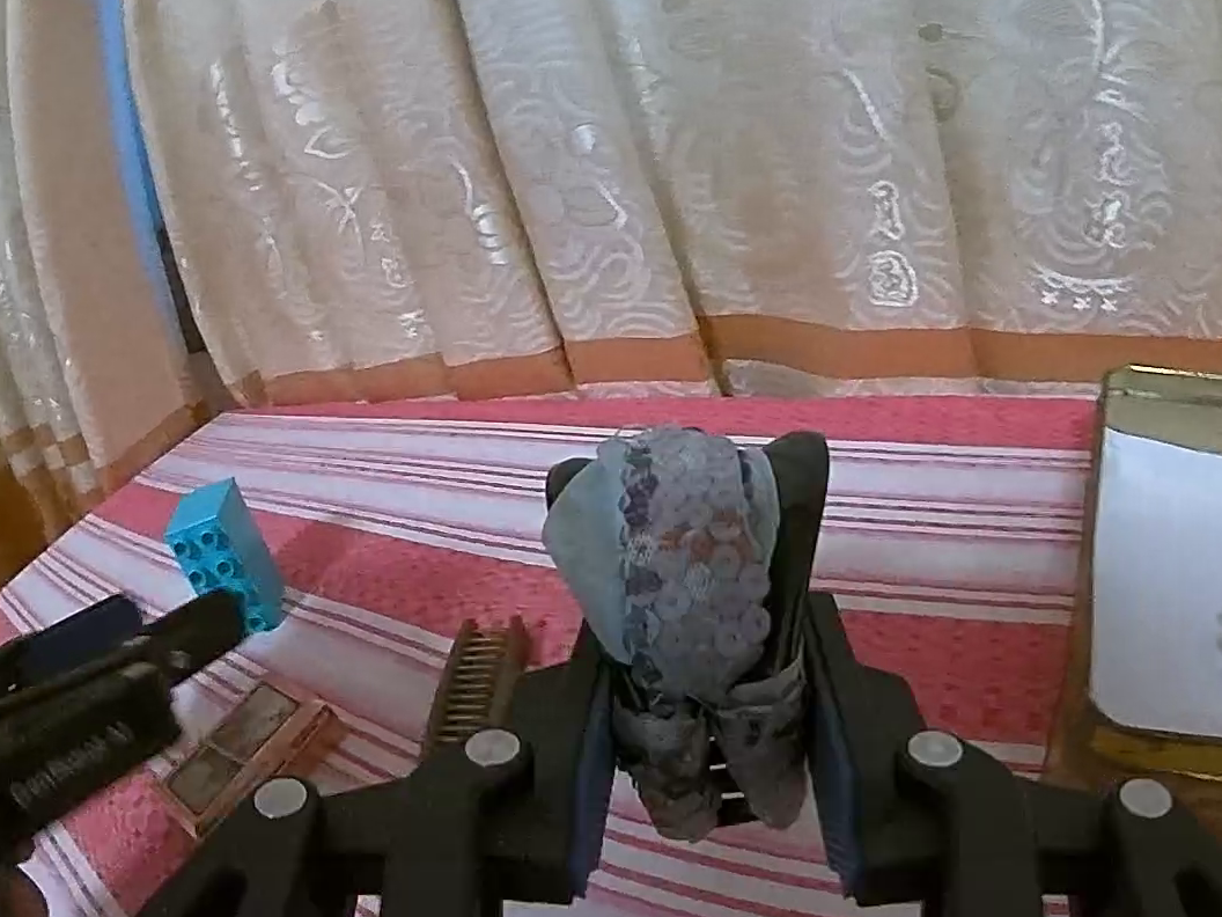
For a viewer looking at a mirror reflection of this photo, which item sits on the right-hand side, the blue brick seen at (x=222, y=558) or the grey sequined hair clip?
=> The blue brick.
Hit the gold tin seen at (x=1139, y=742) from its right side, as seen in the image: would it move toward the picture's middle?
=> Yes.
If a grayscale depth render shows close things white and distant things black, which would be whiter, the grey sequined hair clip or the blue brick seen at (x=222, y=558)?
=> The grey sequined hair clip.
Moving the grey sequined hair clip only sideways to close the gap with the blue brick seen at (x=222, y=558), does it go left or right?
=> Left.
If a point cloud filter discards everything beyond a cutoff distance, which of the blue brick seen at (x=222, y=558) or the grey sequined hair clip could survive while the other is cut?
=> The grey sequined hair clip.
